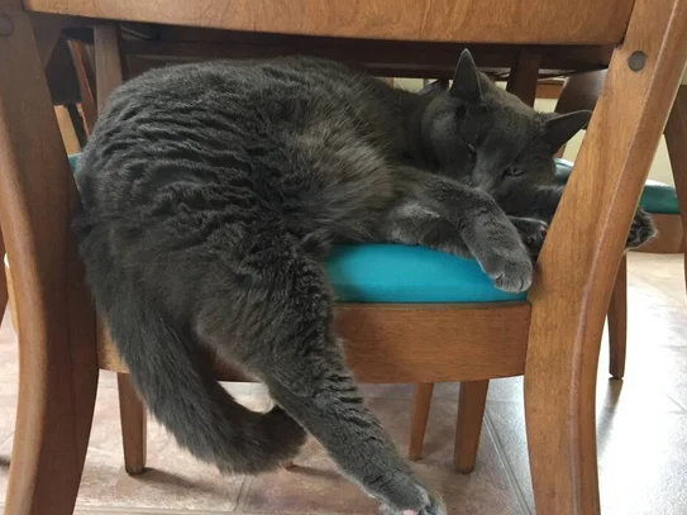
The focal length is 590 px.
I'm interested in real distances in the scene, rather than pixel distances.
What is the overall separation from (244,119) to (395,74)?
3.93 feet

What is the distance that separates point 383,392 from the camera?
1672mm

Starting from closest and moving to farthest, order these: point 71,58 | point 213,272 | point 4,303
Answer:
point 213,272 < point 4,303 < point 71,58

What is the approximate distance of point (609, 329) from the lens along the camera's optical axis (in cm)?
181

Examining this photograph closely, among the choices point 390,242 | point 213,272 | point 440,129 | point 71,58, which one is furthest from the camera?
point 71,58

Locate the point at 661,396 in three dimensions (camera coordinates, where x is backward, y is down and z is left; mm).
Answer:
(-1757, 415, -947)

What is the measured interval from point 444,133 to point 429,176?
0.21m

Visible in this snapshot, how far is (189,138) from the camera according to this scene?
671mm

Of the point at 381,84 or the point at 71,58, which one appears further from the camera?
the point at 71,58

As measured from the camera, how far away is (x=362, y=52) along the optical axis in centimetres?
145

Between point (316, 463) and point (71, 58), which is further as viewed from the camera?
point (71, 58)

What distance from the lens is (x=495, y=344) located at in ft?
2.23

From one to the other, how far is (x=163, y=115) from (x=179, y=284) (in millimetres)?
201

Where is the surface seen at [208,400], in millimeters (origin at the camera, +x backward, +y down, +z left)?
(-685, 165, 156)

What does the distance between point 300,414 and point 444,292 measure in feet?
0.70

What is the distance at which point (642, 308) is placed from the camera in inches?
103

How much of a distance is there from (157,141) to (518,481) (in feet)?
3.46

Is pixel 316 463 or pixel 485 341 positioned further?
pixel 316 463

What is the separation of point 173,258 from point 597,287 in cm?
45

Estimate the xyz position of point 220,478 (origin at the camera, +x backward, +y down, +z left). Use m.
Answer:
(-1.26, 0.47, 0.26)

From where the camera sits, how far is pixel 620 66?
0.56 metres

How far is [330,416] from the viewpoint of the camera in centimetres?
67

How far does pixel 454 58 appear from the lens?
1.52 m
